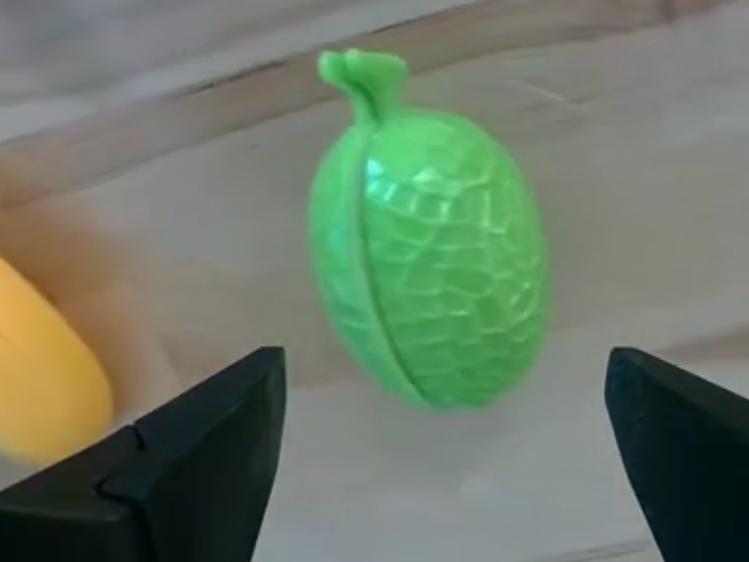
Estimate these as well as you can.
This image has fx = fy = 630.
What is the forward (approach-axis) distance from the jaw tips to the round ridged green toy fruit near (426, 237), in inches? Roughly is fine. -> Estimated 1 in.
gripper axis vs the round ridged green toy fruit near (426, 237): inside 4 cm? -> yep
